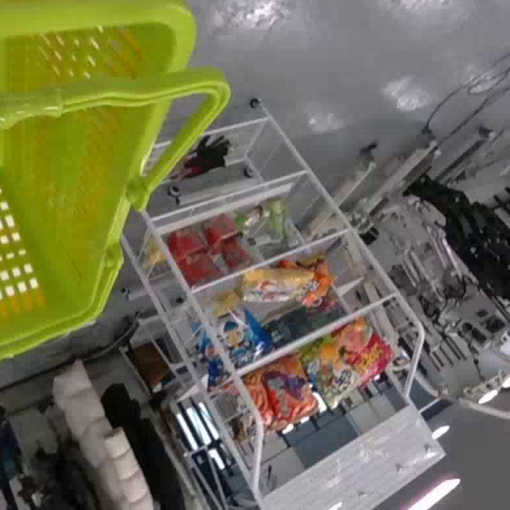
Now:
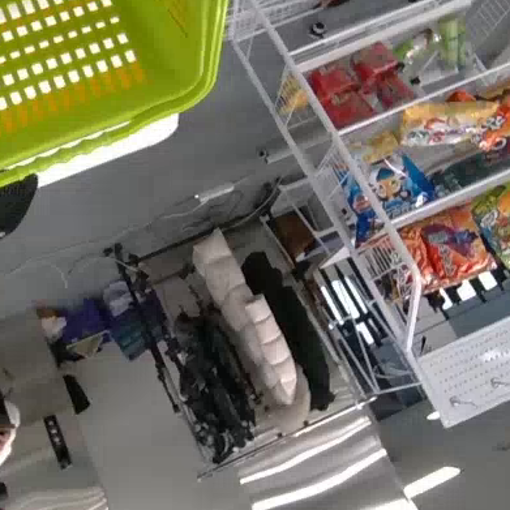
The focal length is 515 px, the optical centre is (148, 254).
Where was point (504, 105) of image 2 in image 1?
[317, 272]
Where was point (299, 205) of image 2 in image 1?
[156, 337]
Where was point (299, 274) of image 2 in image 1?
[156, 405]
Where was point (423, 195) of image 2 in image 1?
[261, 344]
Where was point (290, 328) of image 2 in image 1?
[148, 463]
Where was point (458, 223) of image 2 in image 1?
[290, 370]
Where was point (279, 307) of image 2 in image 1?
[138, 440]
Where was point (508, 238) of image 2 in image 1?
[328, 382]
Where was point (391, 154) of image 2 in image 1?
[235, 308]
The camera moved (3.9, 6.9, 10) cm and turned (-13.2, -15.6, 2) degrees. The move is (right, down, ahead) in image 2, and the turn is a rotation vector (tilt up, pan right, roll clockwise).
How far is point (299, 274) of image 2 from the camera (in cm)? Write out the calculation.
Match in image 1: (156, 405)
Lens distortion: small
Corrected for the turn = (156, 405) rotated by (13.2, 15.6, -2) degrees = (301, 282)
Parallax in y = 282 − 274 = 8 px, too small to triangulate
Estimated depth ≈ 397.6 cm
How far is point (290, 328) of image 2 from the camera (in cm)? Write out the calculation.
Match in image 1: (148, 463)
Lens distortion: small
Corrected for the turn = (148, 463) rotated by (13.2, 15.6, -2) degrees = (293, 337)
Parallax in y = 337 − 328 = 9 px, too small to triangulate
Estimated depth ≈ 324.2 cm
